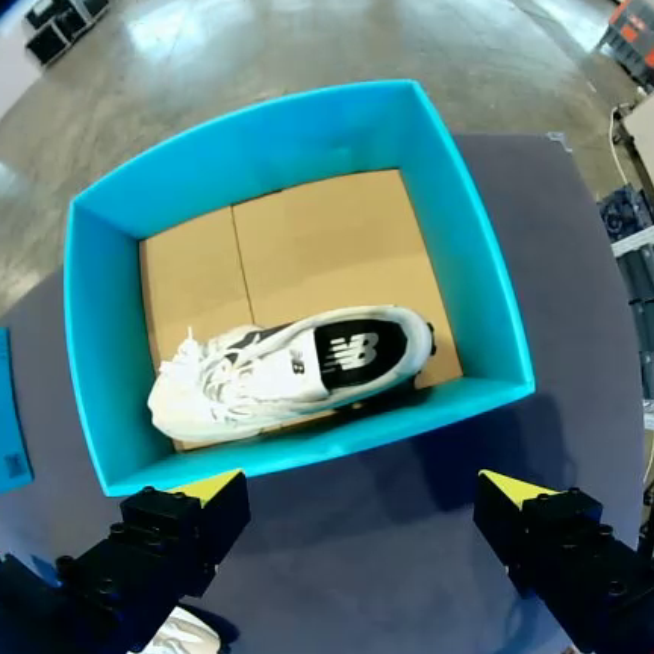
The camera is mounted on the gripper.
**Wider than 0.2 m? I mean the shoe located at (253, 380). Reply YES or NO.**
NO

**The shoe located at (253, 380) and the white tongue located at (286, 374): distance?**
Estimated: 0.030 m.

